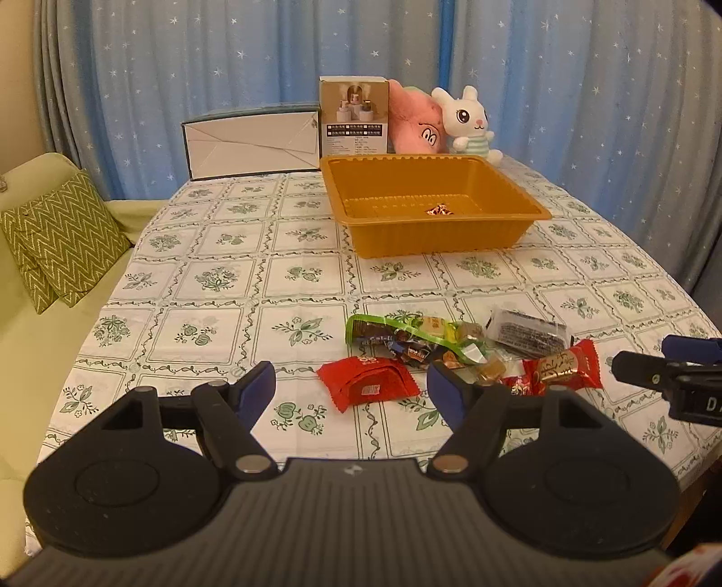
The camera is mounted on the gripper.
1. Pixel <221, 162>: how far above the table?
0.033 meters
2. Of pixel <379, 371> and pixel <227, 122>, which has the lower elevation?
pixel <379, 371>
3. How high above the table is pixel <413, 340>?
0.026 meters
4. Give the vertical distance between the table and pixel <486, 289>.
0.000 meters
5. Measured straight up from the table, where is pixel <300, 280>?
0.000 meters
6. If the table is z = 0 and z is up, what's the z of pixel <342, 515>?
0.157 meters
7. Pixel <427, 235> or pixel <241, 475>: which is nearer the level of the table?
pixel <427, 235>
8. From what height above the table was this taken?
0.216 meters
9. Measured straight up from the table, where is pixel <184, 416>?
0.136 meters
